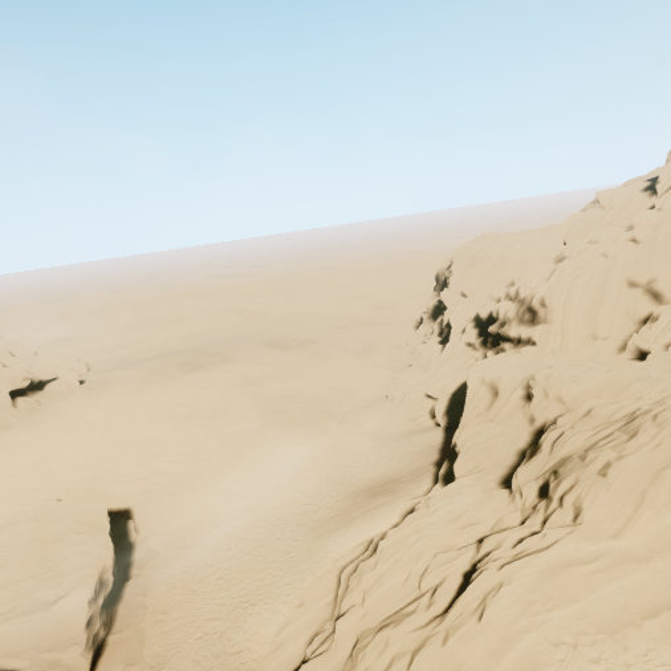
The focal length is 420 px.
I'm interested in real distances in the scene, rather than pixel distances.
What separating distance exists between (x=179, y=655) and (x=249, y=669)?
4367mm

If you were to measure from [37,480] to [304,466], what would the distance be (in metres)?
21.6

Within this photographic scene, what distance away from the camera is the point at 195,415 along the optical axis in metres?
40.4

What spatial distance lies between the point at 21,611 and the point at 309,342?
170 feet

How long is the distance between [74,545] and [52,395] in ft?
88.8

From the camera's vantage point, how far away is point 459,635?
13302 millimetres

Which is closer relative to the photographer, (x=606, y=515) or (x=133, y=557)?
(x=606, y=515)

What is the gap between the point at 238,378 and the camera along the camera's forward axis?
160 feet

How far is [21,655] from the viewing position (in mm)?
19197

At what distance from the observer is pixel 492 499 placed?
66.8 feet

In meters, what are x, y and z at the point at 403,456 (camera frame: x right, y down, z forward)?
(5.75, 10.56, 36.12)

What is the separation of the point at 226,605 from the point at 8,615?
1125 centimetres

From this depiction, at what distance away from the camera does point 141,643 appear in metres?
22.1

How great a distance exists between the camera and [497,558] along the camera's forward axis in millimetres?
15578

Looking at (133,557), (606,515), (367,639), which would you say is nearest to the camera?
(606,515)

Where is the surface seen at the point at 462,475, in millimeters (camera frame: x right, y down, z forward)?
(7286, 8249, 24662)

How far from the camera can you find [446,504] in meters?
21.2

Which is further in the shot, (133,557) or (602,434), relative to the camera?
(133,557)

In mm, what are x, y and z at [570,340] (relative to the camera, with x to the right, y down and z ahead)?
(17761, 567, 33699)

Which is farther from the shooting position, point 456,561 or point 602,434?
point 602,434

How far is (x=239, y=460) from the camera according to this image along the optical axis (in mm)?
35540

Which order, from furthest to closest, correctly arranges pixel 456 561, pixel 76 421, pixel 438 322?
1. pixel 438 322
2. pixel 76 421
3. pixel 456 561

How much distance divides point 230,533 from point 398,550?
14.7 meters
